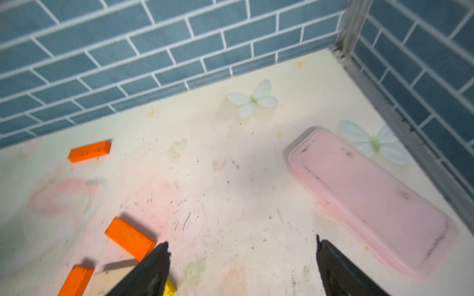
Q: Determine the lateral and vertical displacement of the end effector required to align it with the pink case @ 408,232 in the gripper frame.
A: 198mm to the right, 77mm down
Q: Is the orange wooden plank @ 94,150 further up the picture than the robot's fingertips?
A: yes
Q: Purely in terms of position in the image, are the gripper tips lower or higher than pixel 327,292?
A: higher
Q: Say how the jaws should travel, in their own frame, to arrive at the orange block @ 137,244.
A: 162mm to the left, 149mm down, 111mm forward
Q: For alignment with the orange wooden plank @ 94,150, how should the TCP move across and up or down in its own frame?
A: 327mm to the left, 74mm down
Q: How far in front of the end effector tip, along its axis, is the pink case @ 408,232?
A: 74mm
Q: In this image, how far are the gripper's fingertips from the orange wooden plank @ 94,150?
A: 431mm
